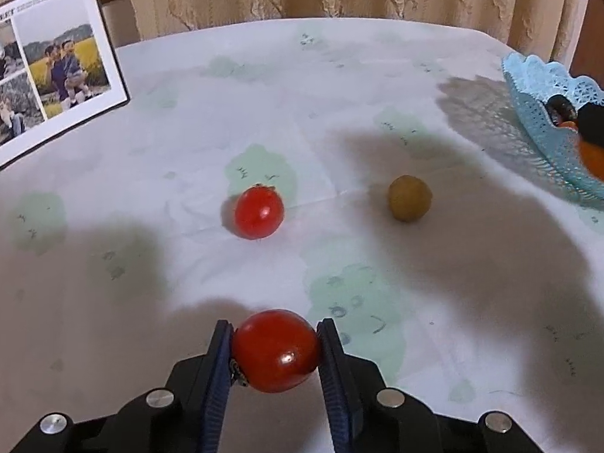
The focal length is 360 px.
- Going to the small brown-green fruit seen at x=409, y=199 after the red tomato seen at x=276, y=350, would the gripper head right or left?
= right
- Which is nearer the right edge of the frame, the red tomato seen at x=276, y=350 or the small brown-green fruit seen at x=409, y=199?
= the small brown-green fruit
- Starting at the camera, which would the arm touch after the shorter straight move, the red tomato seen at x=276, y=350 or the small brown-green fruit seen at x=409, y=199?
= the red tomato
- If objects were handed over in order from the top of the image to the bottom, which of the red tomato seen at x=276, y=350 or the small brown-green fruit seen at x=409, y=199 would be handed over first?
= the small brown-green fruit
